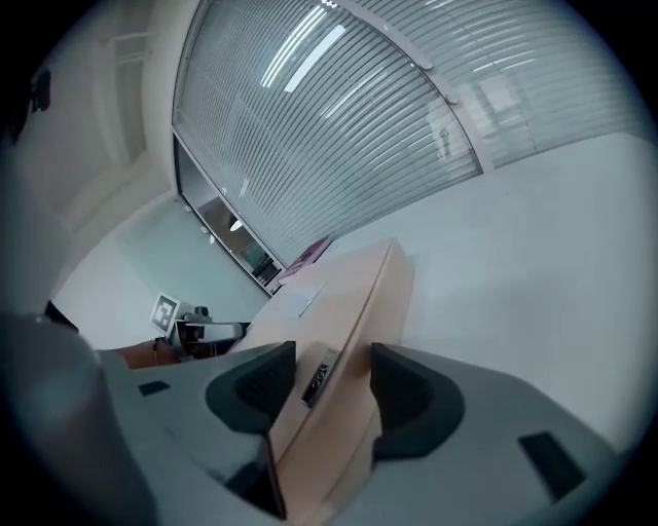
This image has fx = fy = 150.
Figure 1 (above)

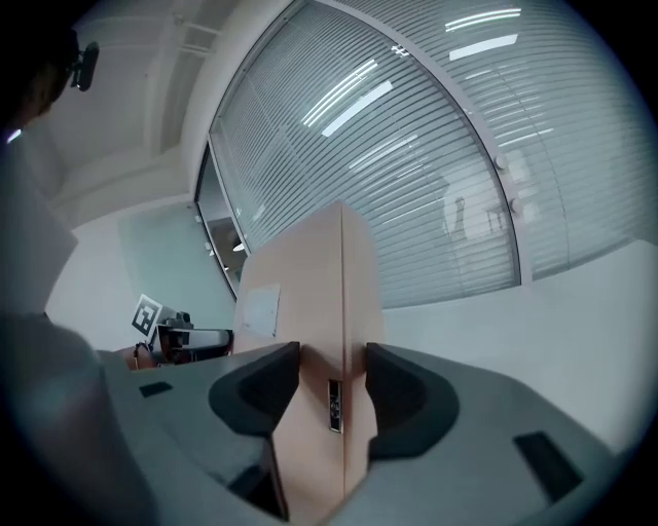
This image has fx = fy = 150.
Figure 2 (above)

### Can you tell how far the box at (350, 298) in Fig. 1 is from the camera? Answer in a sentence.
The depth is 12.0 cm.

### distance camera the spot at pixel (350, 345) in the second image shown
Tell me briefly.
About 8.7 cm from the camera.

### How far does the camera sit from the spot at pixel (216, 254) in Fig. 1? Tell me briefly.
Looks like 150.6 cm.

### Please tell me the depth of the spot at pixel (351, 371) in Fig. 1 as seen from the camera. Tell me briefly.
About 8.5 cm.

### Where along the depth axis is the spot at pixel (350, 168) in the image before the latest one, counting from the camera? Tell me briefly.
43.8 cm or so.

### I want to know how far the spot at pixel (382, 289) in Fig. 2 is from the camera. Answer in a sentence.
It's about 48.0 cm away.

